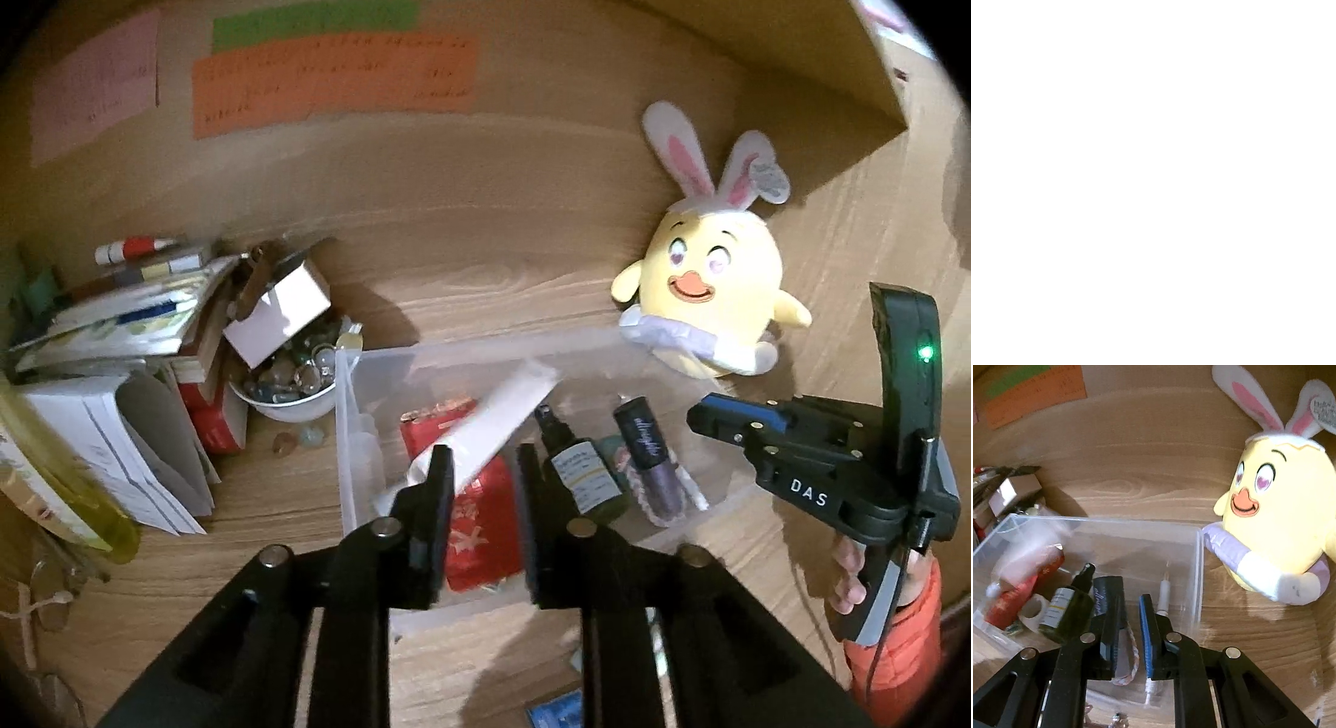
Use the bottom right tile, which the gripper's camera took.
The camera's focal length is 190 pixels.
* **camera depth of the white pen-like applicator located at column 1164, row 592:** 20.7 cm
* **the red packet located at column 1011, row 598 z-depth:** 15.5 cm
* **Euclidean pixel column 1217, row 527–the dark green spray bottle located at column 1068, row 604:** 16.6 cm
* **dist the red packet located at column 1011, row 598 to the white pen-like applicator located at column 1164, row 592:** 16.7 cm
